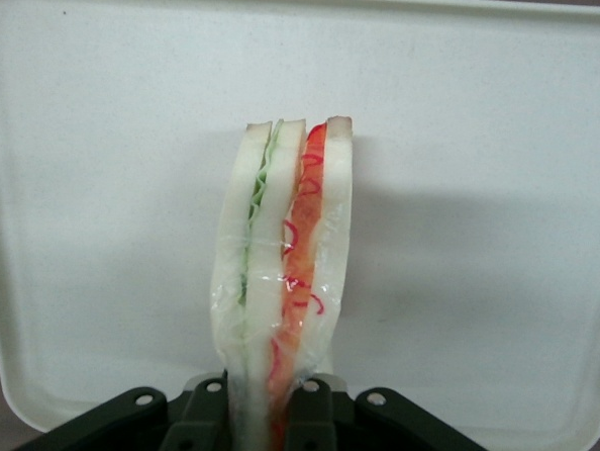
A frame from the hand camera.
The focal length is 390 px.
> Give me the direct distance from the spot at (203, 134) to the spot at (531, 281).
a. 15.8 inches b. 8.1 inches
b
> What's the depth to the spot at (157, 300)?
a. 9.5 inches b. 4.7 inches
a
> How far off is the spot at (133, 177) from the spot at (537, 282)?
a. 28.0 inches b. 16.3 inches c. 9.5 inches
c
